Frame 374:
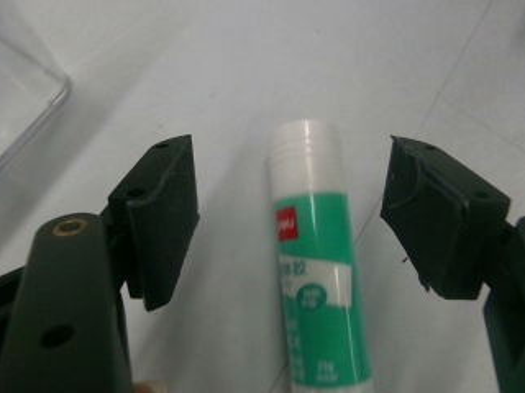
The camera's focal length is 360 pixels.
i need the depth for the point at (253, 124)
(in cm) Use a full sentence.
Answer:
As far as I can tell, the point at (253, 124) is 14.1 cm from the camera.
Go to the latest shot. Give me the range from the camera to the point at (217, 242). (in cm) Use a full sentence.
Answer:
Looking through the camera, the point at (217, 242) is about 13.0 cm away.
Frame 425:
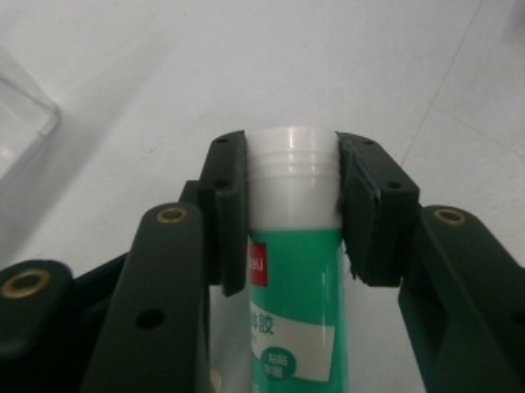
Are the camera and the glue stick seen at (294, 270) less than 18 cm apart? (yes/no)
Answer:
yes
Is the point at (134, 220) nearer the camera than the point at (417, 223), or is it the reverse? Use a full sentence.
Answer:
Of the point at (134, 220) and the point at (417, 223), the shallower in depth is the point at (417, 223).
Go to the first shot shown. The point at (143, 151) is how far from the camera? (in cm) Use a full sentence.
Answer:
The distance between the camera and the point at (143, 151) comes out to 13.4 cm.
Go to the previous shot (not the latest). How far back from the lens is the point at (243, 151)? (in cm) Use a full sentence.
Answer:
The z-distance from the camera to the point at (243, 151) is 13.8 cm.
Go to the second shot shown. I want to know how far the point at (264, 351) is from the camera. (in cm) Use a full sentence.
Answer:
Along the camera's viewing axis, the point at (264, 351) is 7.8 cm out.
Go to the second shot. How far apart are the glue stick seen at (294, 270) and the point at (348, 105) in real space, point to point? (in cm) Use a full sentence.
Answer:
The distance of the glue stick seen at (294, 270) from the point at (348, 105) is about 9.5 cm.
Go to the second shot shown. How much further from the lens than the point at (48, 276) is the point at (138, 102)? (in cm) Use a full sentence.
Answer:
The distance from the camera to the point at (138, 102) exceeds that to the point at (48, 276) by 7.9 cm.
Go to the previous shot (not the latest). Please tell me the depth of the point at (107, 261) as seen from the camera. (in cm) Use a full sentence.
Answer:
The distance between the lens and the point at (107, 261) is 6.7 cm.
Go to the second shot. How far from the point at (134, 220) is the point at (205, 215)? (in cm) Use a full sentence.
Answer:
Between the point at (205, 215) and the point at (134, 220), the distance is 6.0 cm.
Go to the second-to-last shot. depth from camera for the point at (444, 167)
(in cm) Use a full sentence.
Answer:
Measured from the camera, the point at (444, 167) is 8.8 cm away.
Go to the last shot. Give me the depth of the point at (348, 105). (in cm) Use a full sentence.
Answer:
As far as I can tell, the point at (348, 105) is 14.9 cm from the camera.
